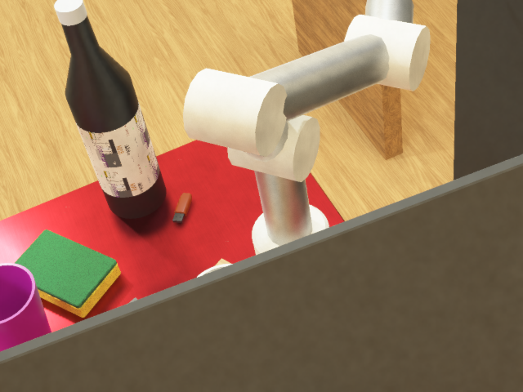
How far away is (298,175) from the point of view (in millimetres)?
949

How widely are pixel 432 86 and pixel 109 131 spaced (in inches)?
67.70

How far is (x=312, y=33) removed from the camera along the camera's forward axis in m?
2.60

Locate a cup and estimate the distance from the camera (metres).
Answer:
(13, 300), 1.035 metres

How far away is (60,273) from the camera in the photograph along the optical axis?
3.565 ft

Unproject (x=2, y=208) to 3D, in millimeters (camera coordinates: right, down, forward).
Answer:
(-705, 34, 2542)

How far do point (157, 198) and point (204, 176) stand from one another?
72 millimetres

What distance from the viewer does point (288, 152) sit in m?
0.93

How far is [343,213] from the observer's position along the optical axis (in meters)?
2.36

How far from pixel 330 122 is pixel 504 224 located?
202.6 centimetres

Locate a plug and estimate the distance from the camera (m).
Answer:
(182, 207), 1.151 m

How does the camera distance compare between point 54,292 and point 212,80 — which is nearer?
point 212,80

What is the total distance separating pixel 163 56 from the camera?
288.2 cm

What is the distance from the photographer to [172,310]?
0.52 meters

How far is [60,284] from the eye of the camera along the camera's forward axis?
1.08 metres

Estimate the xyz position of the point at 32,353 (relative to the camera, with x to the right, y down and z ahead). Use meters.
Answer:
(-0.123, 0.084, 0.502)

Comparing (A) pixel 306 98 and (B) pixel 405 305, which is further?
(A) pixel 306 98

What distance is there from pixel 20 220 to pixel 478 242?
75.0cm

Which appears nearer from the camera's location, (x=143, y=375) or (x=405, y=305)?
(x=143, y=375)
